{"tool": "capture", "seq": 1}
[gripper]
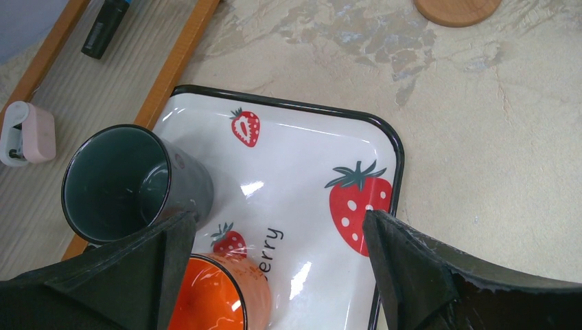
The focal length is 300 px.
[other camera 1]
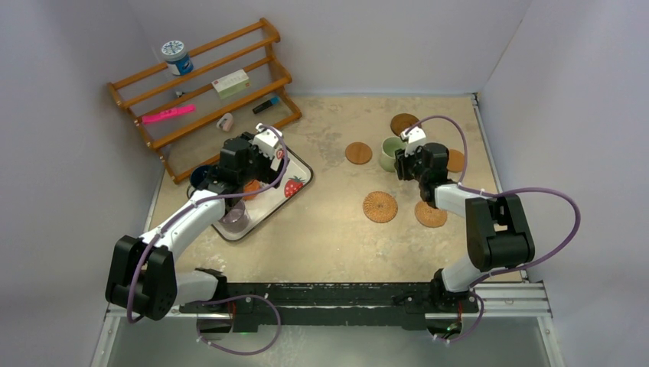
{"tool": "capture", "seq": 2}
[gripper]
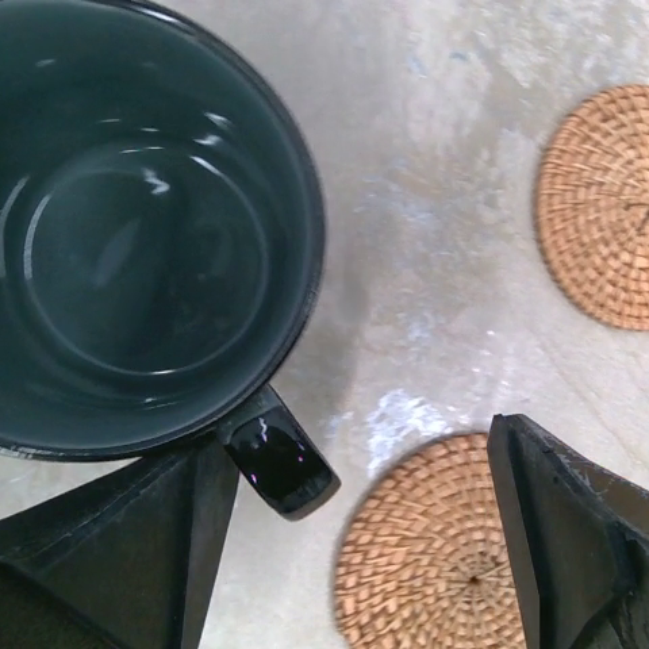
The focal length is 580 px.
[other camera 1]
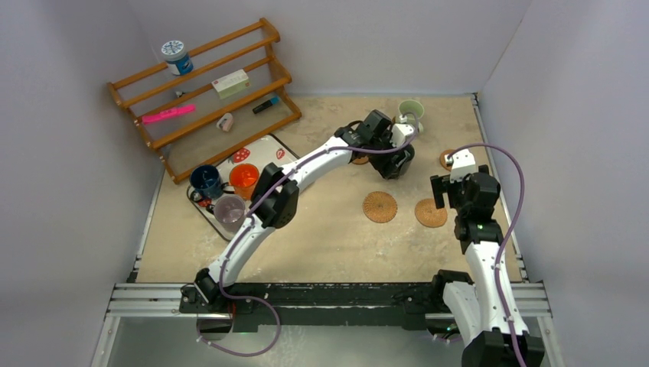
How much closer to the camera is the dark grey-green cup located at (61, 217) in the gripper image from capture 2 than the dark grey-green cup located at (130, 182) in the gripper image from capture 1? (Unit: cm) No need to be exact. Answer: 13 centimeters
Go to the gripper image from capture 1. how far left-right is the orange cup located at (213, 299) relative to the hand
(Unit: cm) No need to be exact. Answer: left 7 centimeters
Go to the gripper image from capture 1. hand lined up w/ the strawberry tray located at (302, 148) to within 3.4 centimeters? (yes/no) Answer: no
